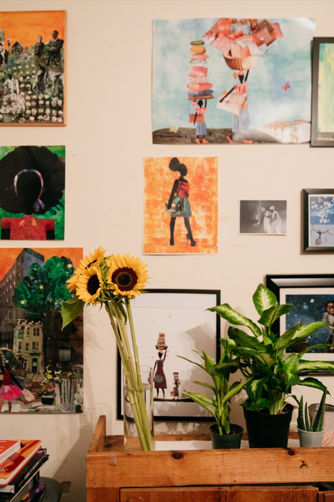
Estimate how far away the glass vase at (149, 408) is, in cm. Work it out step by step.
Opposite edges: (152, 369), (154, 448)
Real span ≈ 19.6 cm
Apparent span = √((154 - 152)² + (448 - 369)²) = 79 px
Focal length ≈ 390 px
Depth = focal length × real span / apparent span = 390 × 19.6 / 79 = 96.8 cm
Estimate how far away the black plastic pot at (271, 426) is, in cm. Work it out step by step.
Opposite edges: (243, 410), (293, 410)
Real span ≈ 12.6 cm
Apparent span = 293 - 243 = 50 px
Depth = focal length × real span / apparent span = 390 × 12.6 / 50 = 98.3 cm
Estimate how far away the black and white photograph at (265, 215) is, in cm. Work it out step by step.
Opposite edges: (239, 217), (286, 217)
Real span ≈ 14.7 cm
Apparent span = 286 - 239 = 47 px
Depth = focal length × real span / apparent span = 390 × 14.7 / 47 = 122.0 cm
